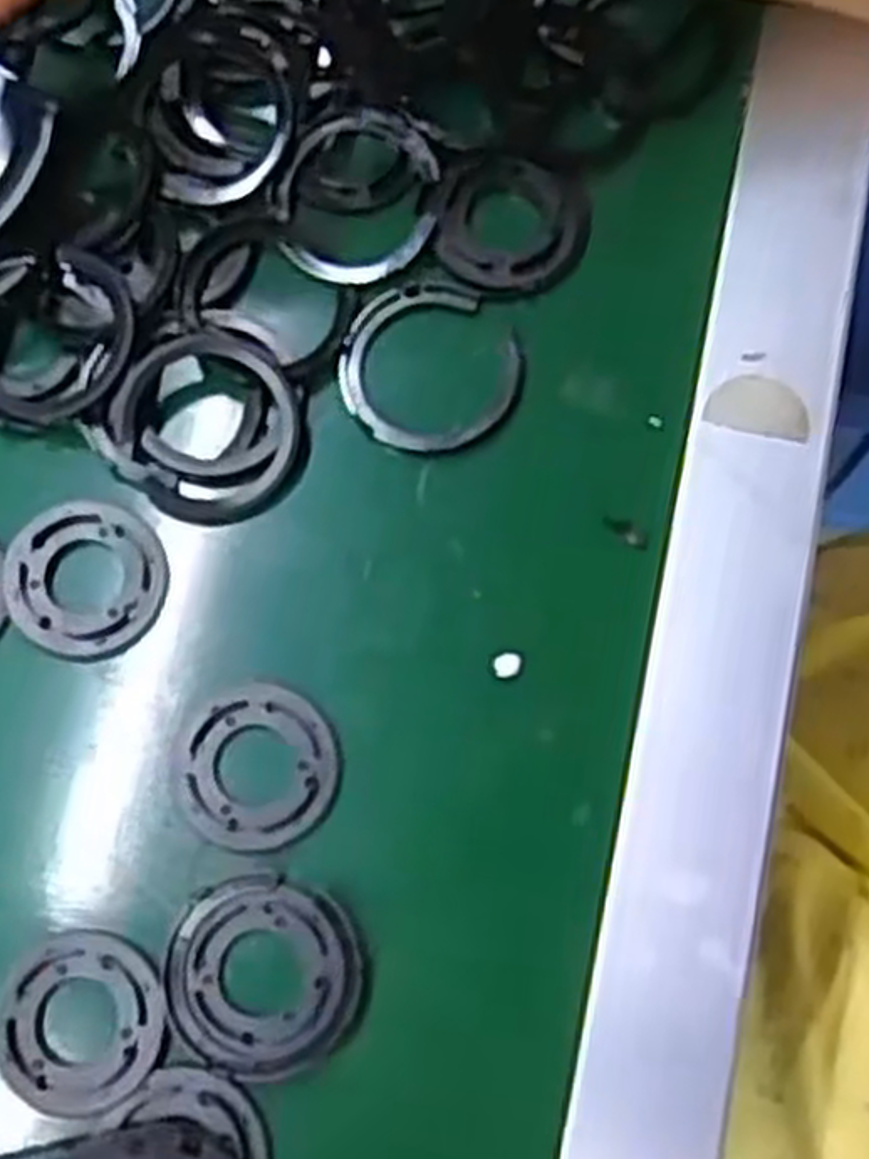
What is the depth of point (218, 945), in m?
0.341
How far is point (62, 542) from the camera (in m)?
0.371
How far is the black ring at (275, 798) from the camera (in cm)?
35.7
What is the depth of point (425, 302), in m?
0.385
